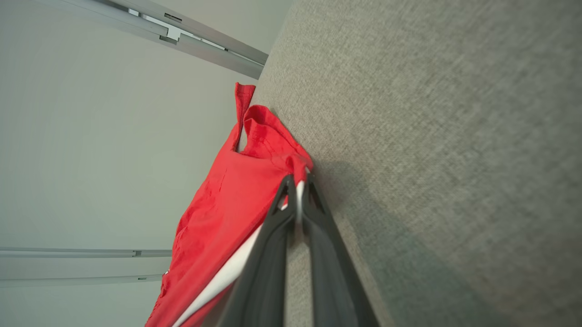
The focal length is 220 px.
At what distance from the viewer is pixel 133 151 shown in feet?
2.073

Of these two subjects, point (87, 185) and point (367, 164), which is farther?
point (87, 185)

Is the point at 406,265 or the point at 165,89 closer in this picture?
the point at 406,265

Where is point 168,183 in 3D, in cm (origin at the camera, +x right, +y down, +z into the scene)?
(-41.6, 7.2, 75.4)

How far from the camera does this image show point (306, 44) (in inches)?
5.95

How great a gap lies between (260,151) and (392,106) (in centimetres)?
11.8

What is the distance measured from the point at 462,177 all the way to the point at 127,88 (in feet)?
2.165

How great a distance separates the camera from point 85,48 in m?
0.444

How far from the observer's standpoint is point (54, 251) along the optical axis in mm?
780

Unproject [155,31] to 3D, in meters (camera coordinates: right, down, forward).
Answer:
(-0.294, -0.284, 0.471)

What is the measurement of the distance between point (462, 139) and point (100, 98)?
691 millimetres

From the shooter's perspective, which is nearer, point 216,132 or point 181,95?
point 181,95

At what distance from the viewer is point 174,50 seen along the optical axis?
50.6 centimetres

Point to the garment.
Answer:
(227, 209)

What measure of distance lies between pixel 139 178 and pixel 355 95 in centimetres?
79.0

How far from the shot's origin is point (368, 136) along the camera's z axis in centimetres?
9.9

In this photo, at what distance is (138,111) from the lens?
0.568m

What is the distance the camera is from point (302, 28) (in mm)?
159
